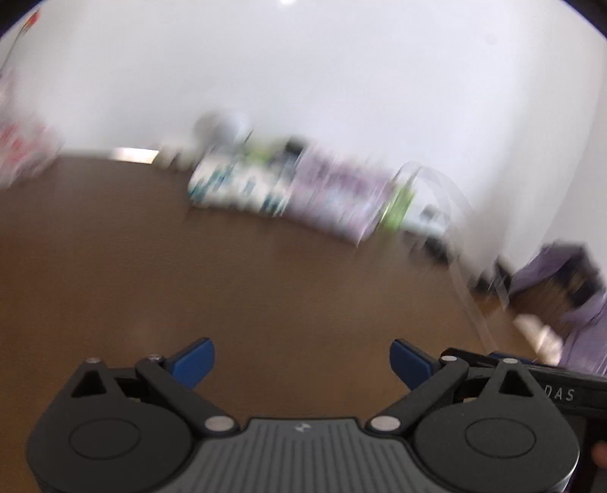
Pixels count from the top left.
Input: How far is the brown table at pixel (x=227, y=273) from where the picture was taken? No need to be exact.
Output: 12 in from the camera.
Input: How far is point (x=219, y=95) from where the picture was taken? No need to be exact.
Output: 19 in from the camera.
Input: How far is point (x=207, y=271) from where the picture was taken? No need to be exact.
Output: 11 in from the camera.
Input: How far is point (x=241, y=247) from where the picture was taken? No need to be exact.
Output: 14 in from the camera.
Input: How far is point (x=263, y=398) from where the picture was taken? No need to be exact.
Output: 8 in from the camera.
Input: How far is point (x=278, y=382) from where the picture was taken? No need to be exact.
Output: 8 in from the camera.
